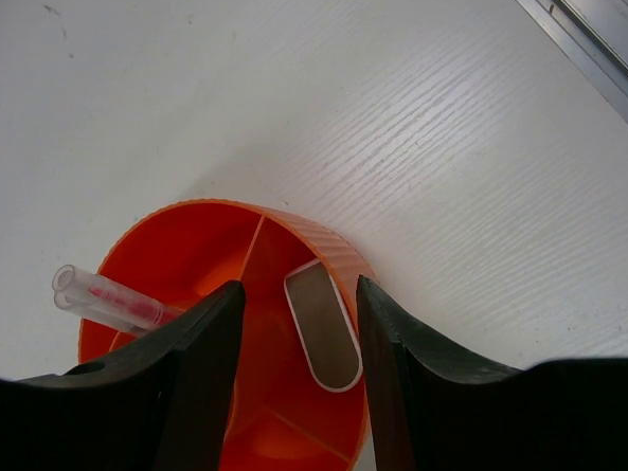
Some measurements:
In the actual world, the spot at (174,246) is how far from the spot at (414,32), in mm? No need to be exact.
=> 189 mm.
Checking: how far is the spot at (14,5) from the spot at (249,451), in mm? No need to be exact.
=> 421 mm.
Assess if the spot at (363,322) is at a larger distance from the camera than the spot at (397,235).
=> No.
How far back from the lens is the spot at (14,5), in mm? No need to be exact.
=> 368 mm.
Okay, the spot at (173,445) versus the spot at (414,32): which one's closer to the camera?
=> The spot at (173,445).
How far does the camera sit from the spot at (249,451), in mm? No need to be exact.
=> 242 mm.
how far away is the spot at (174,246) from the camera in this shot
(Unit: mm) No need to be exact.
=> 227 mm.
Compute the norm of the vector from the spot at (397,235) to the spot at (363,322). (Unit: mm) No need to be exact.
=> 130 mm.
